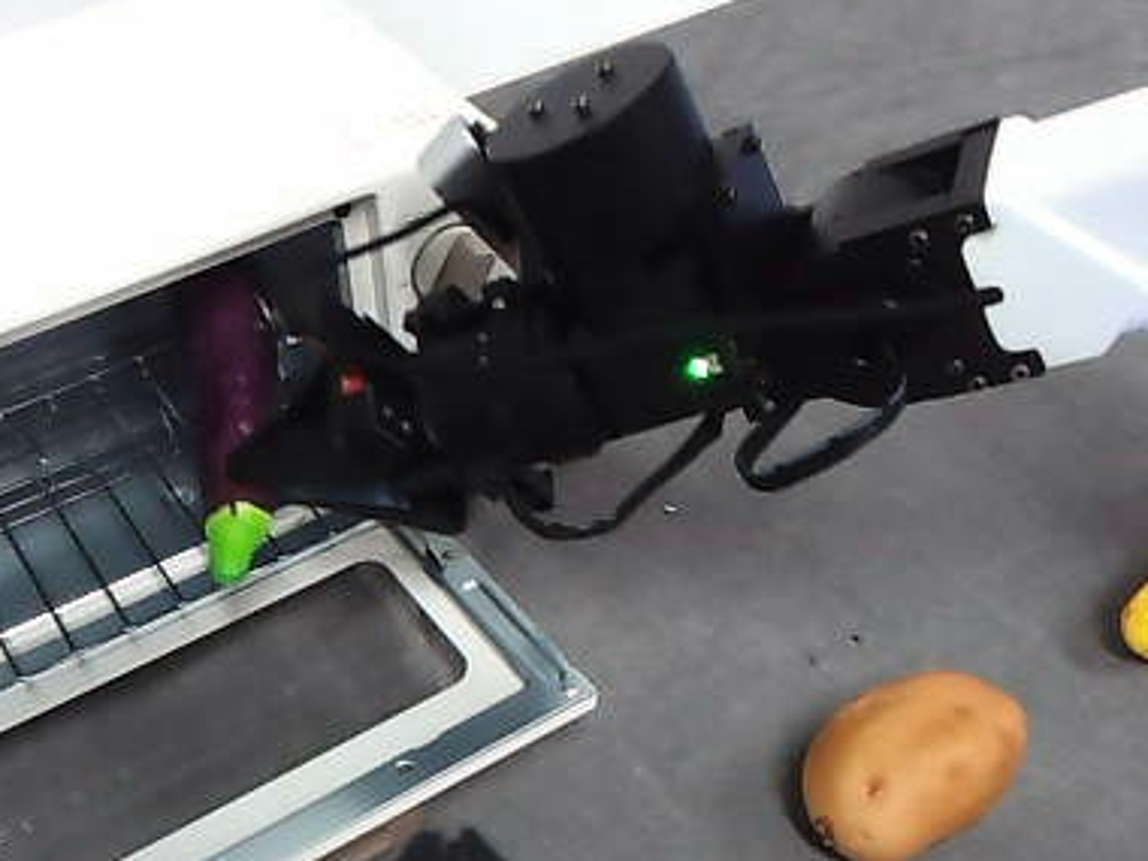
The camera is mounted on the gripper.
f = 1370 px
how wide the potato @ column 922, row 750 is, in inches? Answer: 2.4 in
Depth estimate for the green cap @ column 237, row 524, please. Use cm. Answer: 55.3 cm
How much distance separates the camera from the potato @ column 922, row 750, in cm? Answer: 51.5 cm
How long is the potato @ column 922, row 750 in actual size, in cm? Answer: 9.3 cm
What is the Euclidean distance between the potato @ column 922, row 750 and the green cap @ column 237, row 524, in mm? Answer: 280 mm
